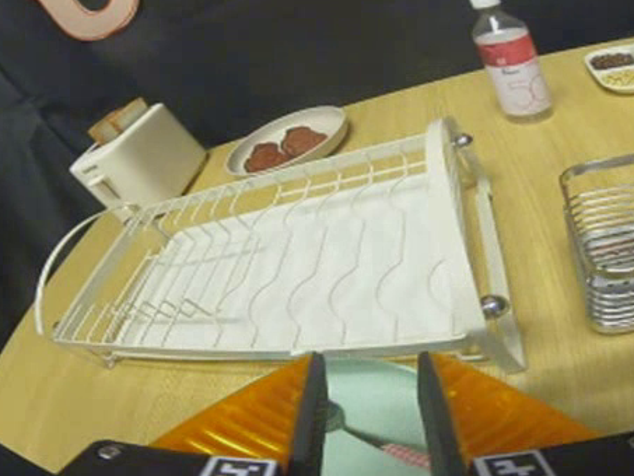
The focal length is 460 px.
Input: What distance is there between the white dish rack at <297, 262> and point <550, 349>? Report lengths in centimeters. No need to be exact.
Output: about 24 centimeters
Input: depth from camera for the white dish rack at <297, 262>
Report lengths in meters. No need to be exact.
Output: about 0.42 meters
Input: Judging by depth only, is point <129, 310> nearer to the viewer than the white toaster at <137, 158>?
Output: yes
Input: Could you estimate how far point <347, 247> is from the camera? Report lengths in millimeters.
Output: about 406 millimeters
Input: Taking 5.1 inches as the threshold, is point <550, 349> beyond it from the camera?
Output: yes
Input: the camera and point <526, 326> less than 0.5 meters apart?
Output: yes
